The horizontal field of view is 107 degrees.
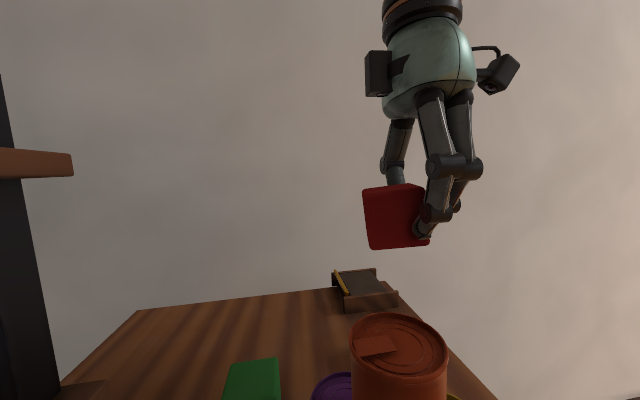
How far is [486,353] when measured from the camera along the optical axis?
0.814m

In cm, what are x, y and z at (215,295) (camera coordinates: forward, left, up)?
(65.5, 28.6, -26.1)

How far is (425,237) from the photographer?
0.185 meters

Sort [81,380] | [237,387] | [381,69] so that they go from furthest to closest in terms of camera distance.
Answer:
[81,380]
[237,387]
[381,69]

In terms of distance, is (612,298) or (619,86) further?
(612,298)

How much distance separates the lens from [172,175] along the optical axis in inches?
23.87

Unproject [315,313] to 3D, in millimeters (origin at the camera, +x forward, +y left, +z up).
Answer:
(417, 8, -198)

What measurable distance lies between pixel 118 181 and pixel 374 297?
65.2 centimetres

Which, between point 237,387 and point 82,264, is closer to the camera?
point 237,387

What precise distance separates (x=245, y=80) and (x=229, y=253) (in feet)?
1.489

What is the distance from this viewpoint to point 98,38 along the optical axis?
0.552 metres

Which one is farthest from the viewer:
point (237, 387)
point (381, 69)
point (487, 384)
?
point (487, 384)

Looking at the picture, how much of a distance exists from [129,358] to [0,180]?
0.289 meters

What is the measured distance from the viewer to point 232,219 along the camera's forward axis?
2.100ft

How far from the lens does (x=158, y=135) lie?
0.592 metres

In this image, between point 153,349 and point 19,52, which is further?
point 19,52

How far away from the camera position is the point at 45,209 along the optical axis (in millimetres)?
573

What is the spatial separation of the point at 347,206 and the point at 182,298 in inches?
20.19

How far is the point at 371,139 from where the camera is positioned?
674 mm

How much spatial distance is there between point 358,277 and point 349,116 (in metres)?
0.423

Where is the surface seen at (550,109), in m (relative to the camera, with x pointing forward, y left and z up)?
(0.749, -0.722, 0.283)

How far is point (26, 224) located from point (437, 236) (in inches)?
31.99

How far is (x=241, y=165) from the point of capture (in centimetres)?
62.9
